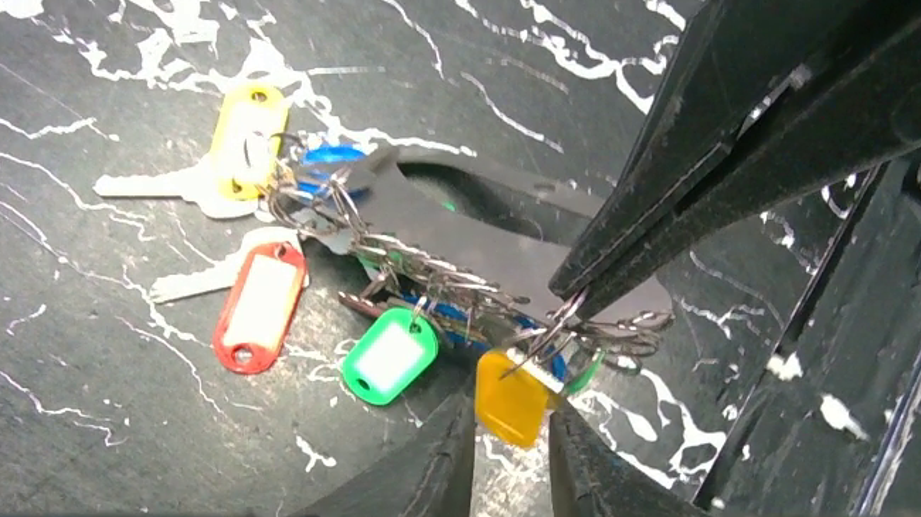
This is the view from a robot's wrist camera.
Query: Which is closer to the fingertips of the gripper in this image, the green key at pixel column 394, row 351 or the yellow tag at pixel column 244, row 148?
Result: the green key
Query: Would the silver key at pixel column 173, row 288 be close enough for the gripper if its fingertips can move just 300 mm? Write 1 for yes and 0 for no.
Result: 1
